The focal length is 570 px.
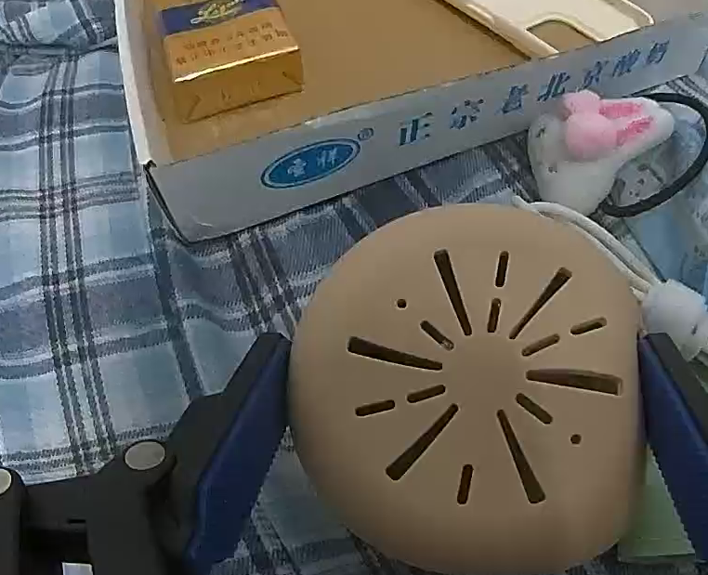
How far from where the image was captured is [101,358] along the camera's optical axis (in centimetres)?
16.7

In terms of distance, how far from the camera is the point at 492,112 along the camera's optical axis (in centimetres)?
18.1

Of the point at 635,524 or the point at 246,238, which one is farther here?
the point at 246,238

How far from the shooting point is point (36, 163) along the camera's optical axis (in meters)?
0.21

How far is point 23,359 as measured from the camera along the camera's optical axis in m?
0.17

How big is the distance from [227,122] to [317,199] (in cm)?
5.7

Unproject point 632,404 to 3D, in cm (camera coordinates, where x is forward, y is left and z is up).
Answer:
(9.9, -5.2, -2.4)

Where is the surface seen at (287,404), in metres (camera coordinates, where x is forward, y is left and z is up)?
(0.115, 0.014, -0.024)

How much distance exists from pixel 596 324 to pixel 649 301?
0.127 ft

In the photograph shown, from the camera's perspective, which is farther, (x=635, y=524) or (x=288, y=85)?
(x=288, y=85)

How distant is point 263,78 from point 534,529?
18.0 centimetres

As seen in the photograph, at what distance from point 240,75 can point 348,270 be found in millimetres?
118

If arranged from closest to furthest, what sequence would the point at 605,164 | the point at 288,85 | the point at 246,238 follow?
1. the point at 605,164
2. the point at 246,238
3. the point at 288,85

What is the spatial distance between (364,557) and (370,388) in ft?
0.16

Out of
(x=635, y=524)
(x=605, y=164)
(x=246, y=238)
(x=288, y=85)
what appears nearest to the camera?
(x=635, y=524)

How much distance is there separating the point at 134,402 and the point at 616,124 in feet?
0.55

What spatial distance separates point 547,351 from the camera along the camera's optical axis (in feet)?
0.35

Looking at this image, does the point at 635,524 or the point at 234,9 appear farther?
the point at 234,9

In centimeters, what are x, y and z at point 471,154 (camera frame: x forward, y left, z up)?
(19.6, -4.1, 4.7)

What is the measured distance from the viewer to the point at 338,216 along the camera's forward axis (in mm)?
187

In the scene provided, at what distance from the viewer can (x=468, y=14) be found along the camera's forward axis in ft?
0.77

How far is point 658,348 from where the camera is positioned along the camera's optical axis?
100 millimetres

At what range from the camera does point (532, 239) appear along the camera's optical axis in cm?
11.6
